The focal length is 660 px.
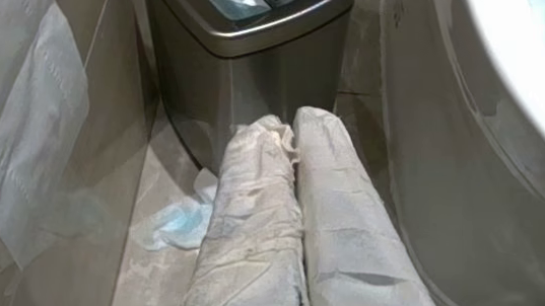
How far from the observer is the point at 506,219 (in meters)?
0.54

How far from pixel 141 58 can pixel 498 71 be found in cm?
50.1

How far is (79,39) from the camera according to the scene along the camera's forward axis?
59.7 centimetres

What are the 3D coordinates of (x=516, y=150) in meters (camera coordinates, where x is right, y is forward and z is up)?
(0.159, 0.446, 0.002)

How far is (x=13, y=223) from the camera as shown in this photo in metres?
0.28

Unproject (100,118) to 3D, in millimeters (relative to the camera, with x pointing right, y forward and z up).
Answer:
(-180, 683, 37)

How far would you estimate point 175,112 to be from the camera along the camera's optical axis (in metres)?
0.85

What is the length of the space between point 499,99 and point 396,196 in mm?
393

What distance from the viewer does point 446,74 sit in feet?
1.80

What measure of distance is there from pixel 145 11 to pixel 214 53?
8.32 inches

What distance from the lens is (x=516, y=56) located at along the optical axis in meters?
0.46

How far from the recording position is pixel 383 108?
932 millimetres

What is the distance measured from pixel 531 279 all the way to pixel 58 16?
0.49 metres

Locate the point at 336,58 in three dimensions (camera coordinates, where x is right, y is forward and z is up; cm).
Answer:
(6.8, 72.1, 10.2)

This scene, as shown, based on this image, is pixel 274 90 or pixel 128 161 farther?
pixel 128 161

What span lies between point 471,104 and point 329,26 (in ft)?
0.72

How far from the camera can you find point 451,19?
0.51m

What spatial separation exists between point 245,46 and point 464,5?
0.22 m

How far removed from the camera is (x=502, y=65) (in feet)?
1.48
